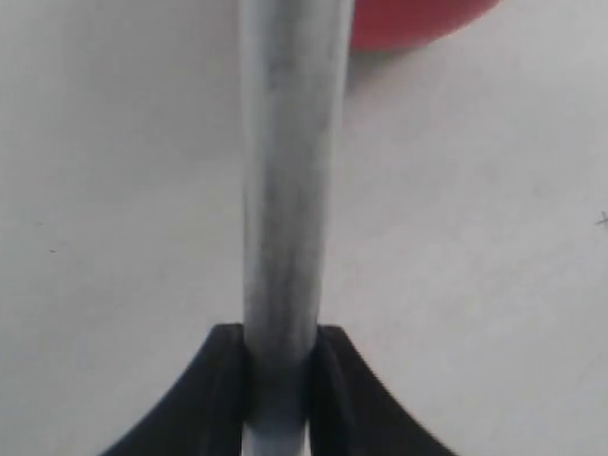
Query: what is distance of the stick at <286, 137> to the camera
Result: The distance from the camera to the stick at <286, 137> comes out to 8.1cm.
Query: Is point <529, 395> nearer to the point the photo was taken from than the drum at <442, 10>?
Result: No
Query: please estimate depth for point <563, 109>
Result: The camera is separated from point <563, 109> by 28.1cm.
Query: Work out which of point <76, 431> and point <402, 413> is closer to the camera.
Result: For point <76, 431> versus point <402, 413>, closer to the camera is point <402, 413>.
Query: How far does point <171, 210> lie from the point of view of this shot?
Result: Seen from the camera, point <171, 210> lies at a depth of 29.1cm.
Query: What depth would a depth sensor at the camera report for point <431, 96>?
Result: Relative to the camera, point <431, 96> sits at a depth of 28.5cm.
